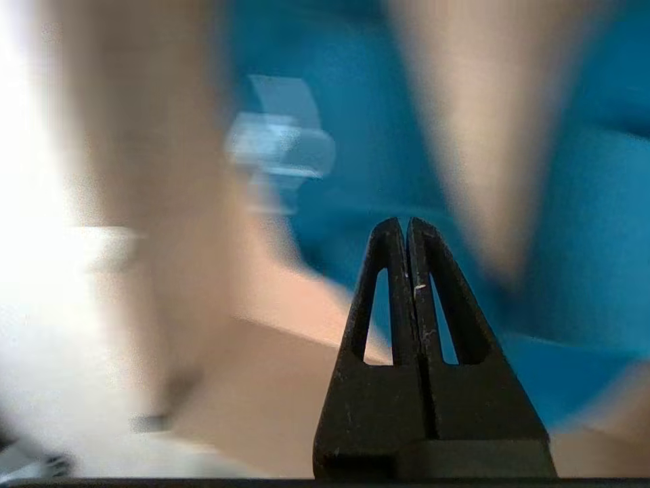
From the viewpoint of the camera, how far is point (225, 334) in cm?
36.3

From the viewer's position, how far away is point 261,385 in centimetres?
32.3

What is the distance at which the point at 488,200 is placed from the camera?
10.26 inches

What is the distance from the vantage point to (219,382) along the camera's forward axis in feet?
1.078

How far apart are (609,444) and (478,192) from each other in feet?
0.635

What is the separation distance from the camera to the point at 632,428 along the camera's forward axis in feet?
0.898

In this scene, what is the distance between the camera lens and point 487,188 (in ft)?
0.849

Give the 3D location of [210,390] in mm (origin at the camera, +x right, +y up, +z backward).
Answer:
(-82, -106, -324)

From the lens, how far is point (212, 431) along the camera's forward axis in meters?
0.299

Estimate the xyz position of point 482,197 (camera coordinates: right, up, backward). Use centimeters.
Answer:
(9.7, 2.9, -26.1)

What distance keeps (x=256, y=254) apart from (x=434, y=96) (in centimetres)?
17.6

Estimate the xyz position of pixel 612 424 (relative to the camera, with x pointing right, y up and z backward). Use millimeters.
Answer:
(197, -124, -278)

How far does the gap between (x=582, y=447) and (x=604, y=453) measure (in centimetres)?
1.4

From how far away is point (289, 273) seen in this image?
33.8 centimetres

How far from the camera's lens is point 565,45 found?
0.210 meters
